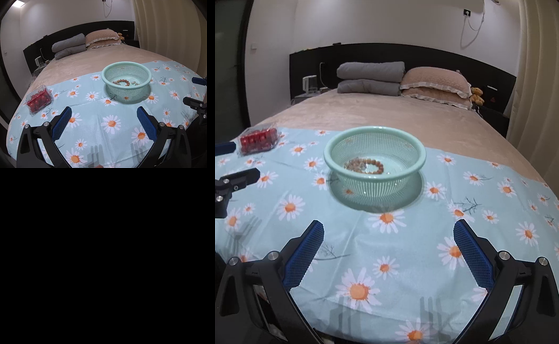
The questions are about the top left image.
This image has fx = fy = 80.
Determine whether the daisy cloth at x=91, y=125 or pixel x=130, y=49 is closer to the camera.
The daisy cloth at x=91, y=125.
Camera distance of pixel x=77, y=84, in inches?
17 inches, roughly.
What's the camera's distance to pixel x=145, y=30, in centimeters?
Roughly 126 centimeters.
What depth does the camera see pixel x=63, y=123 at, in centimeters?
Estimated at 8 centimeters.
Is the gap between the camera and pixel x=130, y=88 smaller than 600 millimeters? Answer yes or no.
Yes
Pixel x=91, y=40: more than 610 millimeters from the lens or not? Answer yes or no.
Yes
